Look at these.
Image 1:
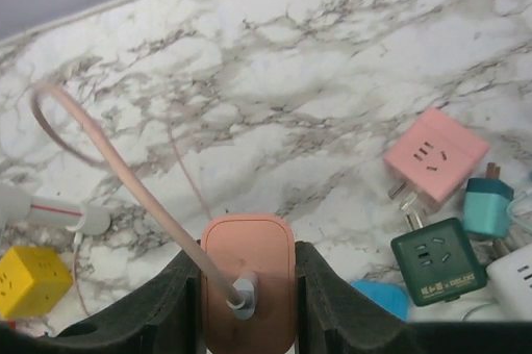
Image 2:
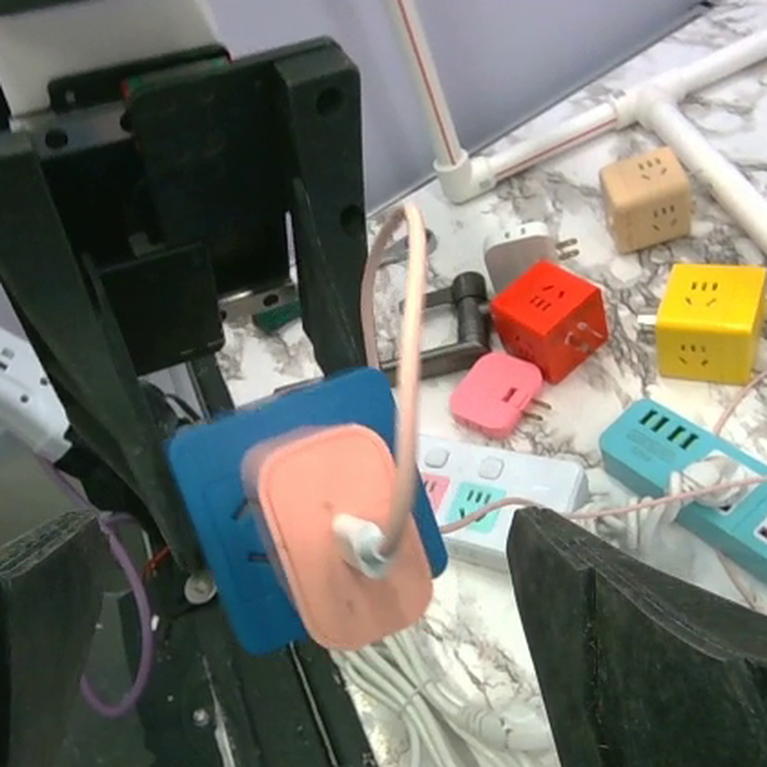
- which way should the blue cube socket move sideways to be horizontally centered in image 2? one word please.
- right
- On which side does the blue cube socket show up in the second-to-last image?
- right
